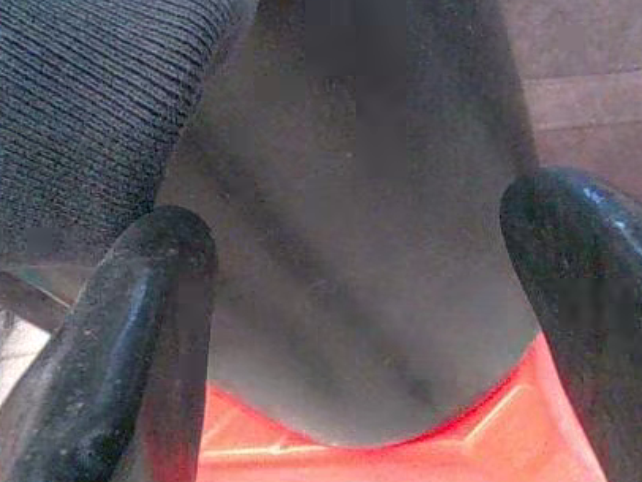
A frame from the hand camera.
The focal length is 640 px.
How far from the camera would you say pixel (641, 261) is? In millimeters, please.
approx. 69 millimeters
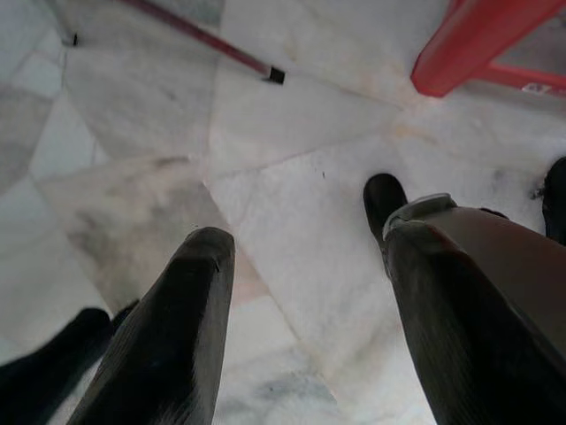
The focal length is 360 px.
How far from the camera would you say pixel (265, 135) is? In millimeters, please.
approx. 631 millimeters
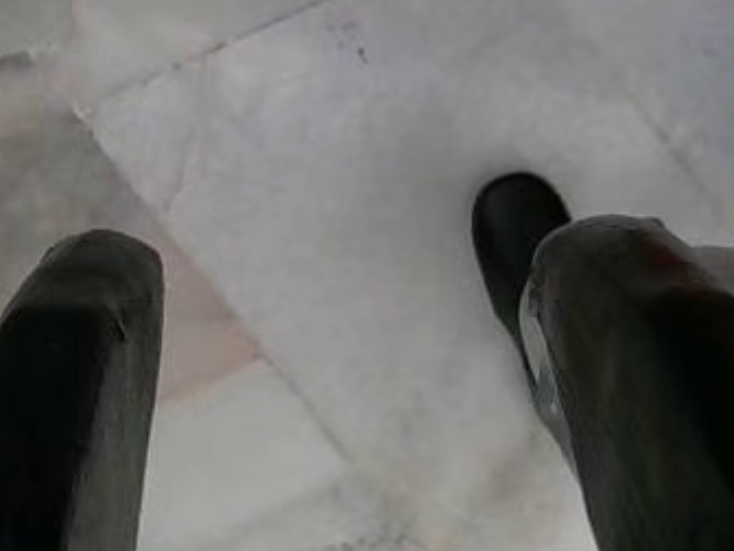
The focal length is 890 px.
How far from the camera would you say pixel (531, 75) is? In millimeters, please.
approx. 620 millimeters
